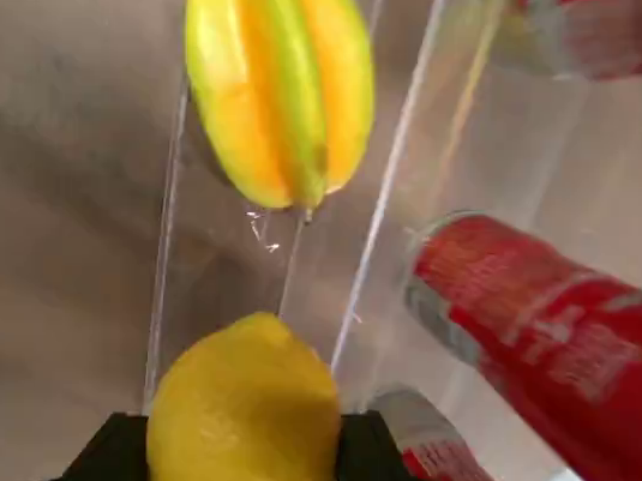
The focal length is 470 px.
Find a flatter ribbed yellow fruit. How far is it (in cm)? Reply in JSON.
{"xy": [280, 55], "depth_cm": 15.9}
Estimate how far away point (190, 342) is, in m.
0.270
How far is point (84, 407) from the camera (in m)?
0.269
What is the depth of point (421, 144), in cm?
25.4
